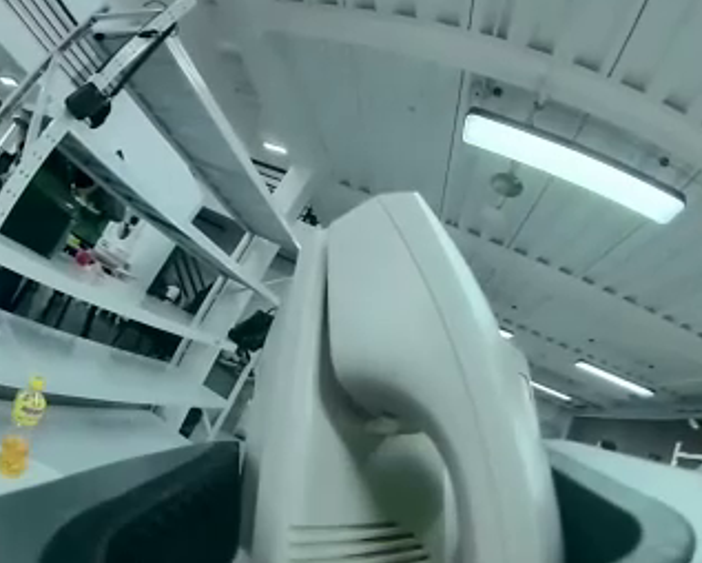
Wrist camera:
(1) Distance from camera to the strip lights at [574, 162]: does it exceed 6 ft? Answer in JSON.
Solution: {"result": false}
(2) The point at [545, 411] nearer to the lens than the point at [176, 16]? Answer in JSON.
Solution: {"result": false}
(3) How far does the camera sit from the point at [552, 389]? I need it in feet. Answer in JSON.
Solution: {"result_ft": 17}
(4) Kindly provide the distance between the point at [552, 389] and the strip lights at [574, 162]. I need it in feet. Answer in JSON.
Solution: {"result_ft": 17}
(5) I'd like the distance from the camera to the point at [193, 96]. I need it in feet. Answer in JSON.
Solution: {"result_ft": 4}
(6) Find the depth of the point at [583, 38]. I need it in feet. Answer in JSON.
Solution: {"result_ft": 4}
